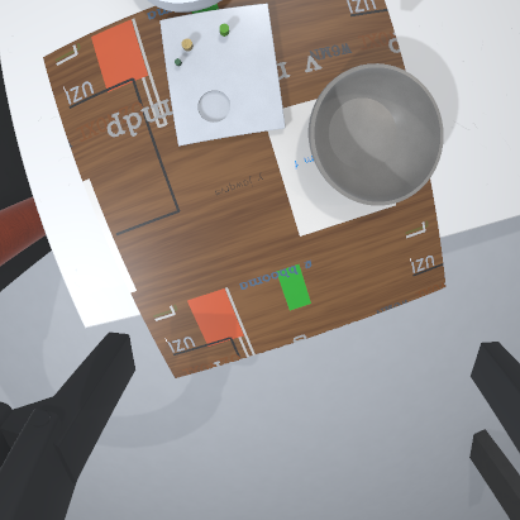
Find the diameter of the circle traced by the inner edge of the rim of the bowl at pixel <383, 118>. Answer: 10.0 centimetres
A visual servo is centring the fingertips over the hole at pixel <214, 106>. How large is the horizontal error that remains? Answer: 8.8 centimetres
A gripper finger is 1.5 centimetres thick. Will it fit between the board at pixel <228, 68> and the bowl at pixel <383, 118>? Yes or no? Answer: yes
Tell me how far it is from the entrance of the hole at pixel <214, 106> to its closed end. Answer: 0.4 centimetres
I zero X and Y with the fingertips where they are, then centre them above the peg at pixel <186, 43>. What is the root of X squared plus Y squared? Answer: 14.1 centimetres
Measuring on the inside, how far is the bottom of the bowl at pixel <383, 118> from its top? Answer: 3.9 centimetres
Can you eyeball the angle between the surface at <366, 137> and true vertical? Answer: 90°
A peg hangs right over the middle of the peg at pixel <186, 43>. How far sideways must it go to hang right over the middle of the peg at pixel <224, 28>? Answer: 3.0 centimetres
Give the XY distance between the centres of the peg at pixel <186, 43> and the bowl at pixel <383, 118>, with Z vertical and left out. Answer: 15.7 centimetres
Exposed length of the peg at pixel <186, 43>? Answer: 1.0 centimetres
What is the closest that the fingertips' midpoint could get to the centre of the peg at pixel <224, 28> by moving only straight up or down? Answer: 14.3 centimetres
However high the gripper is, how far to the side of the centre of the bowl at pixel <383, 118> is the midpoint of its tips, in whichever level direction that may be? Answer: 10.5 centimetres
